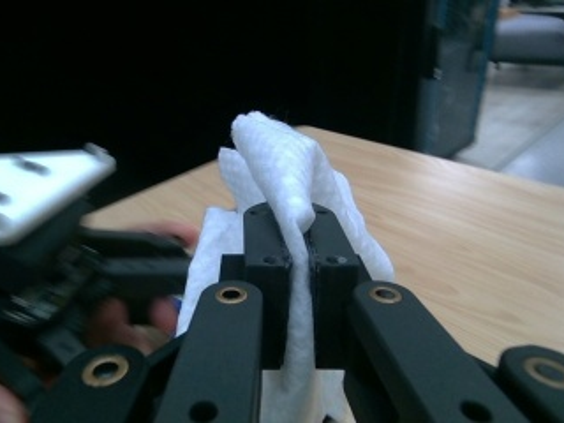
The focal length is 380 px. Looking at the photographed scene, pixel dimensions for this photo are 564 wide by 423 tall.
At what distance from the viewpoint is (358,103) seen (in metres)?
1.505

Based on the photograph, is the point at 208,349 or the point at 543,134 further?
the point at 543,134

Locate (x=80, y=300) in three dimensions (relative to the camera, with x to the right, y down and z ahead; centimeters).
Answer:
(-9.5, 4.2, 17.3)

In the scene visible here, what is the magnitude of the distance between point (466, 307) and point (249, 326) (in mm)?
317

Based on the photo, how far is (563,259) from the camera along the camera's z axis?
372 millimetres

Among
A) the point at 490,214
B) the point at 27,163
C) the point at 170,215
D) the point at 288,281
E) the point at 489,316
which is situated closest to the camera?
the point at 288,281

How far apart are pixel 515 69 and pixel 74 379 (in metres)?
4.145

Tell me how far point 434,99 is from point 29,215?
1697 millimetres

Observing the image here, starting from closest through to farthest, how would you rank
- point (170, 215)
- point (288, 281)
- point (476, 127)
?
point (288, 281), point (170, 215), point (476, 127)

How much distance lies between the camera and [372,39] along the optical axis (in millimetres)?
1369

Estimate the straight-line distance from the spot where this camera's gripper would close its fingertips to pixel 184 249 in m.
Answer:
0.115

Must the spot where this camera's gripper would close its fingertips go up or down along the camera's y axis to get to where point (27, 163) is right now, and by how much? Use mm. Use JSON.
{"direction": "up", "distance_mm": 26}

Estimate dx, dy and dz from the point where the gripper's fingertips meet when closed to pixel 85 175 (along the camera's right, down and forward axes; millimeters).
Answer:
(-80, -21, 37)

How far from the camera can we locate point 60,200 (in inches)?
5.48

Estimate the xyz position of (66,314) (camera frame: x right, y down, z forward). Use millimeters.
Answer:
(-97, 46, 165)

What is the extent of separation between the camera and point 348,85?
1492 millimetres

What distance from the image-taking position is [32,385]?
0.135 metres

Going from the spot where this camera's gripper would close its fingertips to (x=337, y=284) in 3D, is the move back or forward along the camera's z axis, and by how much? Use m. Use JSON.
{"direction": "back", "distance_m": 0.036}

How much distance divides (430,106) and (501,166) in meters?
0.616

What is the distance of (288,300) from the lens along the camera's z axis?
80 millimetres

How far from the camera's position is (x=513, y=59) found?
2863mm

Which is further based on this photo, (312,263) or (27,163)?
(27,163)

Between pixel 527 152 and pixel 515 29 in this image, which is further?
pixel 515 29

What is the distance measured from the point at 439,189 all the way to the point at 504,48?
2955 millimetres

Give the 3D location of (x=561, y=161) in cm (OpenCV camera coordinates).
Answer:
(133.1, -24.1, 192.3)

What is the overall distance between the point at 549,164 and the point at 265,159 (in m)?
2.200

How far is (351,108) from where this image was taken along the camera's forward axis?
1530 mm
